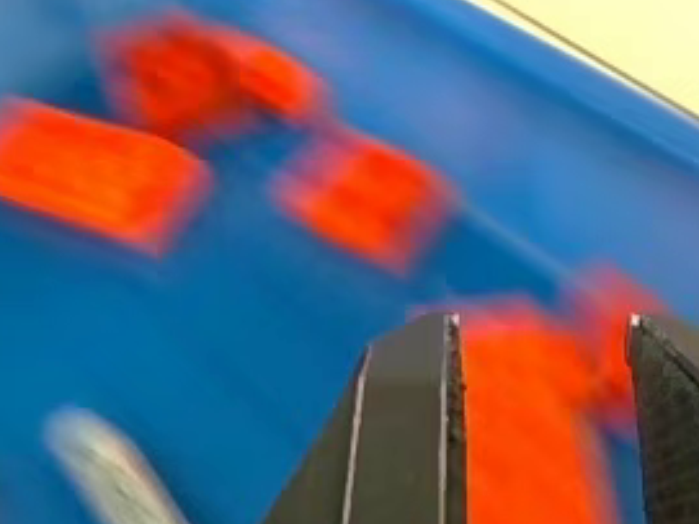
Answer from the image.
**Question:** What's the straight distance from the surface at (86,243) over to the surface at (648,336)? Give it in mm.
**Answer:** approximately 223 mm

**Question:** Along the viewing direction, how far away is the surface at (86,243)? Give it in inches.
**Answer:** approximately 11.3 in

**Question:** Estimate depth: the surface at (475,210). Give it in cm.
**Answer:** approximately 25.6 cm

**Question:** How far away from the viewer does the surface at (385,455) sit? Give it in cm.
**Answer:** approximately 7.0 cm

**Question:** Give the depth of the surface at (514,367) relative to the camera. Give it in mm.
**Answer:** approximately 223 mm

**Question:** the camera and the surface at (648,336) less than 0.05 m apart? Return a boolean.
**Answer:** false

